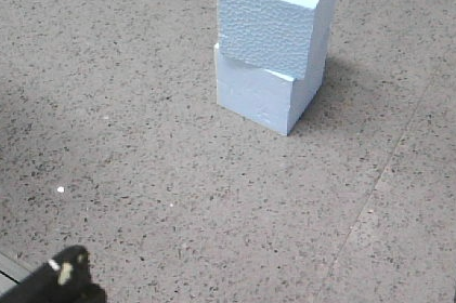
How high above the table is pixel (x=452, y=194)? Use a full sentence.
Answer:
Measured up from the table, pixel (x=452, y=194) is at 0 cm.
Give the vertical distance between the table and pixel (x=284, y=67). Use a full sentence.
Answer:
Relative to the table, the height of pixel (x=284, y=67) is 7 cm.
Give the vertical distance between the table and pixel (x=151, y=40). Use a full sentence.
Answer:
Pixel (x=151, y=40) is 0 cm above the table.
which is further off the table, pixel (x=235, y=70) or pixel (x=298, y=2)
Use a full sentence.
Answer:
The one that's higher is pixel (x=298, y=2).
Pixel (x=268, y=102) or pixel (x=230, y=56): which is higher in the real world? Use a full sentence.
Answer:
Of pixel (x=268, y=102) and pixel (x=230, y=56), pixel (x=230, y=56) is higher.
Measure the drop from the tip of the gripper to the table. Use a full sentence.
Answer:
To bring its tips level with the table, the hand must descend 20 cm.
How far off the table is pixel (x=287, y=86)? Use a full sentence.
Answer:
Pixel (x=287, y=86) is 5 cm above the table.
